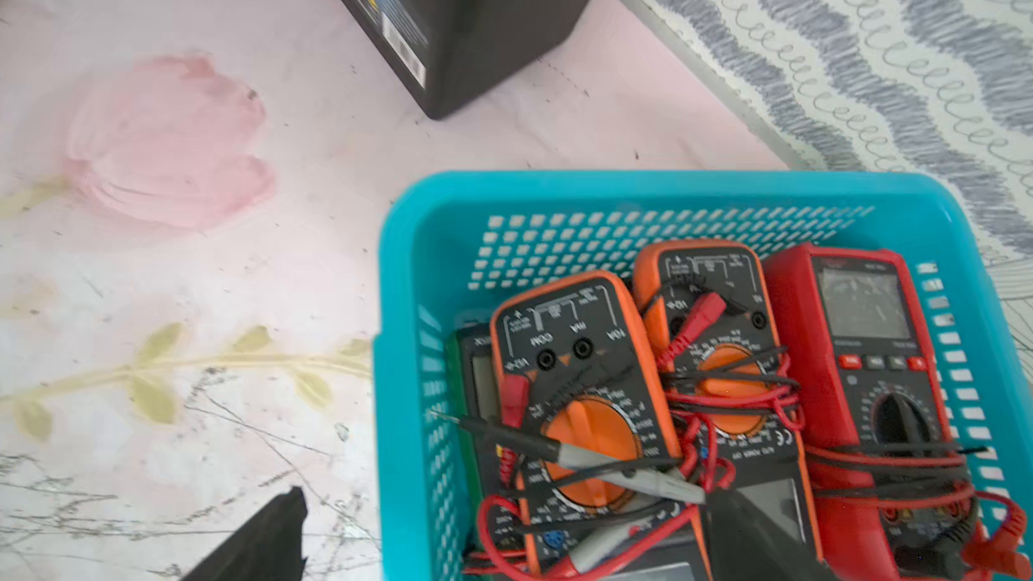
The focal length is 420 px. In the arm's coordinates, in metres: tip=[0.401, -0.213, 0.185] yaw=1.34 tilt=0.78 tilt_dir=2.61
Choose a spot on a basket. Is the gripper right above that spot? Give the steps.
Basket: pixel (630, 188)
Spot straight below the gripper: (444, 460)
Offset right in the image ≈ 0.080 m
Offset up in the image ≈ 0.117 m
Image right, in the arm's axes = (cos(yaw), sin(yaw)) = (cos(1.34), sin(1.34)) = (0.229, 0.973)
Image up, in the arm's axes = (-sin(yaw), cos(yaw)) = (-0.973, 0.229)
Move = offset right × image right + offset up × image up = 0.080 × (0.229, 0.973) + 0.117 × (-0.973, 0.229) = (-0.096, 0.105) m
New position = tip + move = (0.401, -0.213) + (-0.096, 0.105) = (0.305, -0.108) m
Distance to move = √((-0.096)² + 0.105²) = 0.142 m
Lined up (within 0.02 m)? 0.142 ≥ 0.02, so no
